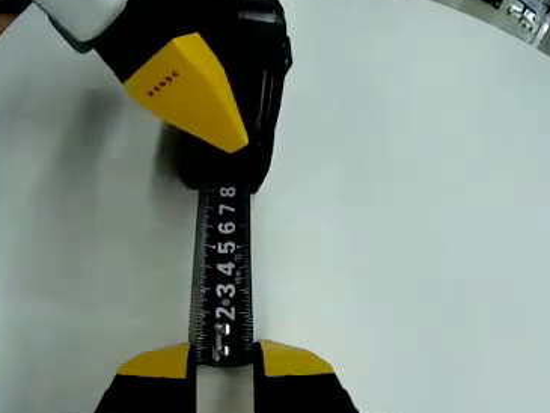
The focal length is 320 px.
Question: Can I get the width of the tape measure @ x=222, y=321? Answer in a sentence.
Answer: A grasp on the tape measure @ x=222, y=321 requires a jaw opening of about 2.3 cm.

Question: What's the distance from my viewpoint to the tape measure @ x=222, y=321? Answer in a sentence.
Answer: The z-distance from the camera to the tape measure @ x=222, y=321 is 11.6 cm.

